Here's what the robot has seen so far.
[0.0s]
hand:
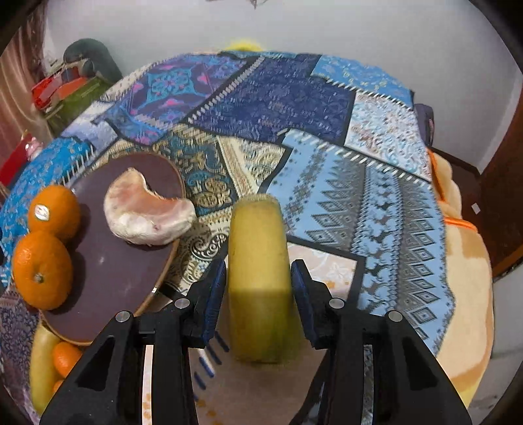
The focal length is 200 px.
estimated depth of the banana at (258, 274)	96 mm
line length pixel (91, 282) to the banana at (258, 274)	140 mm
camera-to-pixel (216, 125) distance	243 mm
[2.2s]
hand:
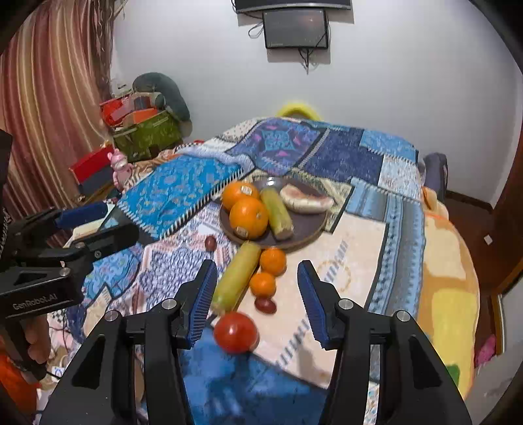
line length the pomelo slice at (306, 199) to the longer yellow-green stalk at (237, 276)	180 mm
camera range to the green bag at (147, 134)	1257 mm
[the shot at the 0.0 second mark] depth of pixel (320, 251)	136 mm
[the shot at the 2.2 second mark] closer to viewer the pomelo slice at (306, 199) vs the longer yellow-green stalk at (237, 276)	the longer yellow-green stalk
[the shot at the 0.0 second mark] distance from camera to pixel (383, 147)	206 mm
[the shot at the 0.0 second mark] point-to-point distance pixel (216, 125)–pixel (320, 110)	142 mm
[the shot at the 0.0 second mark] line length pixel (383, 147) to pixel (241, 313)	243 mm
